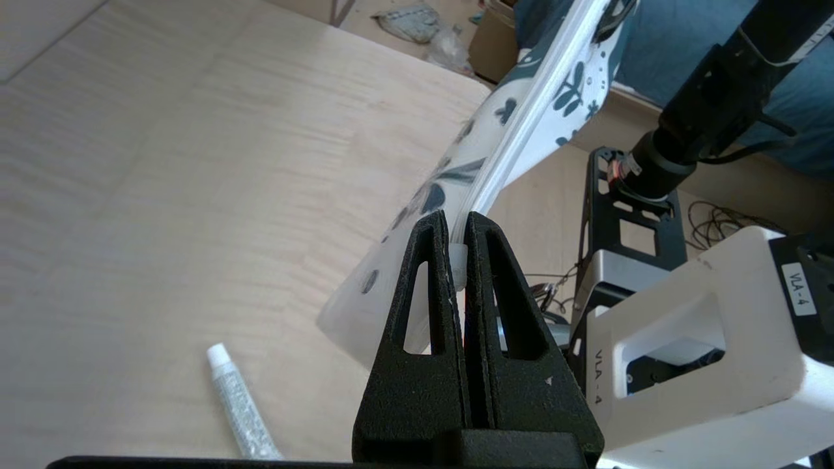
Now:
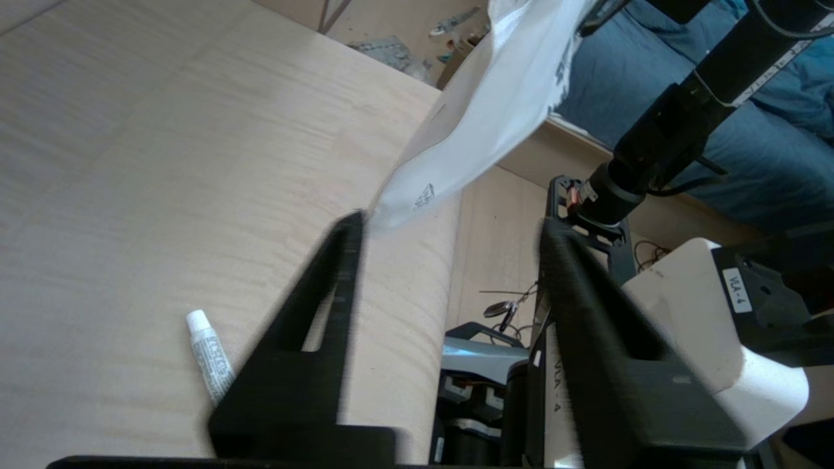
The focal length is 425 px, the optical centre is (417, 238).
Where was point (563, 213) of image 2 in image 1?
[603, 189]
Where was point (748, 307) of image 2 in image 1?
[811, 309]
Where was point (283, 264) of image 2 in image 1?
[301, 286]
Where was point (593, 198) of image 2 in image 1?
[636, 172]
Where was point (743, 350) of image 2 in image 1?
[804, 359]
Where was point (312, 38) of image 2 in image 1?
[324, 33]
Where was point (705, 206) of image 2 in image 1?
[770, 160]
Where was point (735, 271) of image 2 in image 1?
[797, 266]
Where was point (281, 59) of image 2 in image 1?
[292, 61]
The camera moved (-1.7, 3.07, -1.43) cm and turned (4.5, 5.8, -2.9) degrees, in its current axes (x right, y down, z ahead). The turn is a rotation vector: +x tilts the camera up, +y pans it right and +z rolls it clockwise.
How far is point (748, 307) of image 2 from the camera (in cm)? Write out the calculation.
Same point in image 1: (811, 309)
Lens distortion: small
With the camera's turn undone = (811, 309) rotated by (-4.5, -5.8, 2.9) degrees = (739, 354)
Disparity in y = 354 - 307 = 47 px
Pixels from centre = 354 - 238 = 116 px
Depth = (focal length * move down - pixels from centre * move ahead) / disparity = (425 * 3.07 - 116 * (-1.43)) / 47 = (1304.75 - (-165.88)) / 47 = 1470.63 / 47 = 31.3 cm
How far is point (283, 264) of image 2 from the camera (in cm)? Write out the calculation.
Same point in image 1: (301, 286)
Lens distortion: small
With the camera's turn undone = (301, 286) rotated by (-4.5, -5.8, 2.9) degrees = (248, 315)
Disparity in y = 315 - 264 = 51 px
Pixels from centre = 315 - 238 = 77 px
Depth = (focal length * move down - pixels from centre * move ahead) / disparity = (425 * 3.07 - 77 * (-1.43)) / 51 = (1304.75 - (-110.11)) / 51 = 1414.86 / 51 = 27.7 cm
